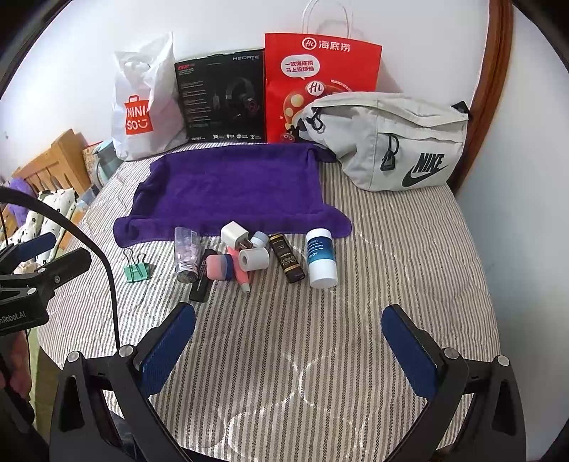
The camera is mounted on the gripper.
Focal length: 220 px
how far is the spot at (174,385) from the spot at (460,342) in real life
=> 15.6 in
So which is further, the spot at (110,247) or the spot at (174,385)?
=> The spot at (110,247)
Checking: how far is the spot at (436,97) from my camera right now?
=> 15.4 in
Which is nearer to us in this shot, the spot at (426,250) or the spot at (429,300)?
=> The spot at (429,300)
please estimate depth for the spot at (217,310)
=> 10.2 in
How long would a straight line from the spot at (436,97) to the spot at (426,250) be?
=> 17.3 in
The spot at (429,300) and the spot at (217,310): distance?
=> 11.9 in
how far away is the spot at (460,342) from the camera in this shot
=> 8.9 in
